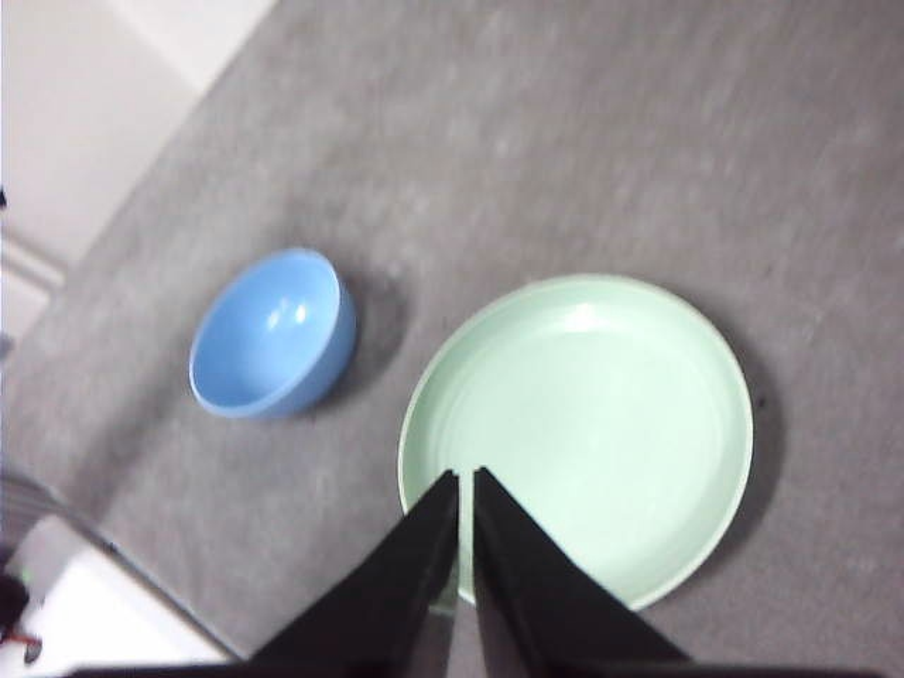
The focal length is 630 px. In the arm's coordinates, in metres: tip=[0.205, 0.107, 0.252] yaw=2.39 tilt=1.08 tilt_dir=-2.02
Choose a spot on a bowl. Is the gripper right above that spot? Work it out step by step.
Bowl: pixel (271, 335)
Going straight down, the gripper lands at: (710, 670)
Gap right in the image ≈ -0.284 m
Gap up in the image ≈ 0.259 m
Image right, in the arm's axes = (cos(yaw), sin(yaw)) = (cos(2.39), sin(2.39)) = (-0.731, 0.683)
Image up, in the arm's axes = (-sin(yaw), cos(yaw)) = (-0.683, -0.731)
Move = gap right * image right + gap up * image up = -0.284 * (-0.731, 0.683) + 0.259 * (-0.683, -0.731) = (0.031, -0.383) m
New position = tip + move = (0.205, 0.107) + (0.031, -0.383) = (0.236, -0.276) m
Length of the move = sqrt(0.031^2 + (-0.383)^2) = 0.384 m
Lined up (within 0.02 m)? 0.384 >= 0.02, so no
